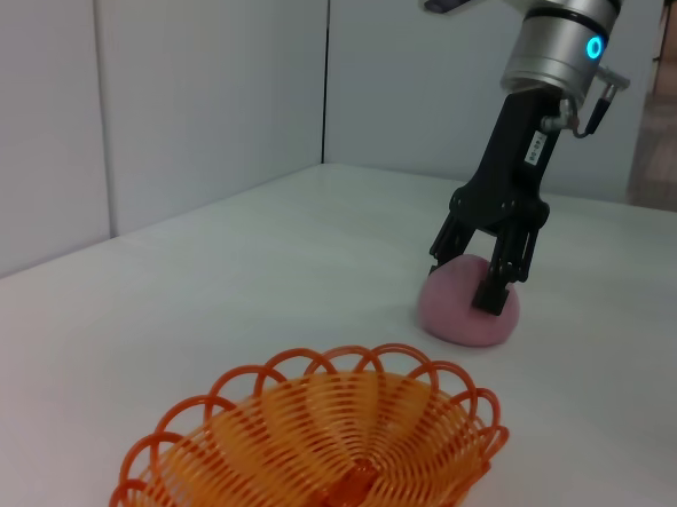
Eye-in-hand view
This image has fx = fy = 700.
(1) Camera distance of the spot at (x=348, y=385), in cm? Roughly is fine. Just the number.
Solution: 32
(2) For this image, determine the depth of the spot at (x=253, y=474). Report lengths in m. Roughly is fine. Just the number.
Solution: 0.29
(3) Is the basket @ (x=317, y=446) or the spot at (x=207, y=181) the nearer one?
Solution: basket @ (x=317, y=446)
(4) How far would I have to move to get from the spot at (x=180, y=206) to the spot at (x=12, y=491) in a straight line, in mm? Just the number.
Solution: 387
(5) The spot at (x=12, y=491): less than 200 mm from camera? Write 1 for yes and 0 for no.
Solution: 0
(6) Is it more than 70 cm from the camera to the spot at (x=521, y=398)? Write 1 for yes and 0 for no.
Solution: 0
